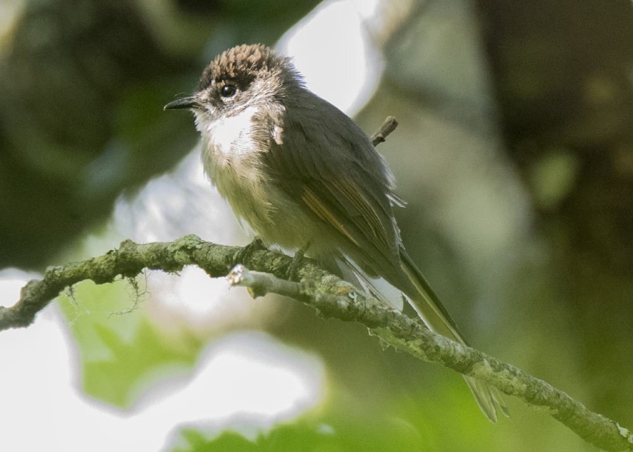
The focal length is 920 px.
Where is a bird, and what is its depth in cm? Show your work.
Pixel: (311, 181)
Opposite edges: (210, 64), (506, 414)
Size in the image = sqrt((506 - 210)**2 + (414 - 64)**2) = 458 px
Physical size ~ 13.4 cm
Distance = focal length * physical size / size in the image = 920 * 13.4 / 458 = 26.9 cm
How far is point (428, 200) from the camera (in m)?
0.285
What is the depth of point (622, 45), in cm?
24.6
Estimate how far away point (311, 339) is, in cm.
29.1
